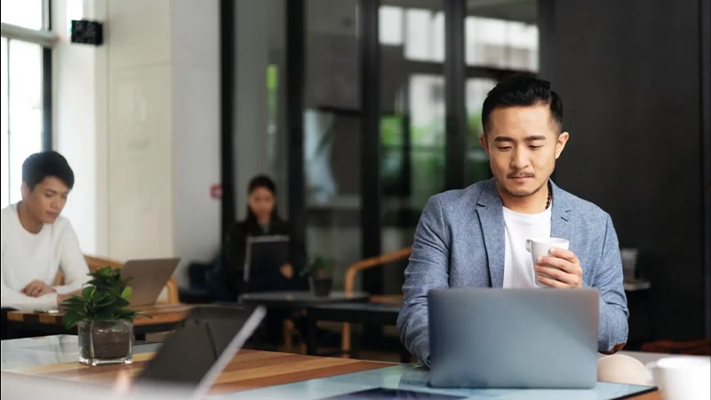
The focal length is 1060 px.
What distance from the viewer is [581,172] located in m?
5.89

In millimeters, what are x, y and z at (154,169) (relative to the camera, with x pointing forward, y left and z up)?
(5121, 975, 148)

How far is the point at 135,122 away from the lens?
4.91 meters

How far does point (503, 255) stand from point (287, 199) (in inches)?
187

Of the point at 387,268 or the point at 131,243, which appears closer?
the point at 131,243

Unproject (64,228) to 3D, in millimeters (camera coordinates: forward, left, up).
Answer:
(4227, 1163, -112)

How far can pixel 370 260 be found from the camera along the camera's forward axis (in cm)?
659

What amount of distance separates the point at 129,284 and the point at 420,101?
10.4 feet

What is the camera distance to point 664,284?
18.4 ft

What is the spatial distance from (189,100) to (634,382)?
3.79m

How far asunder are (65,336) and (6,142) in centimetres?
183

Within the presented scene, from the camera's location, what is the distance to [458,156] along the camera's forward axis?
6484 millimetres

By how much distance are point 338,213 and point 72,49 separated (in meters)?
2.95

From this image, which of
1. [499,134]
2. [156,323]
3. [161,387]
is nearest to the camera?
[161,387]

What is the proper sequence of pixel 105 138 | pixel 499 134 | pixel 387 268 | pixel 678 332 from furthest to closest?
pixel 387 268 → pixel 678 332 → pixel 105 138 → pixel 499 134

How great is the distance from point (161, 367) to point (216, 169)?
4276 mm

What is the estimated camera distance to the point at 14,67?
4266 millimetres

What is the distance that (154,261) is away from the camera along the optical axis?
399cm

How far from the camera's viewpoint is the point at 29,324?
3.68 m

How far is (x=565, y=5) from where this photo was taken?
5.98m

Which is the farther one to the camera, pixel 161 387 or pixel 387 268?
pixel 387 268

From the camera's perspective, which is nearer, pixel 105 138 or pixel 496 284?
pixel 496 284

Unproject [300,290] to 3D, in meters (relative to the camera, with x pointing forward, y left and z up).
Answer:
(6.37, 0.33, -0.54)
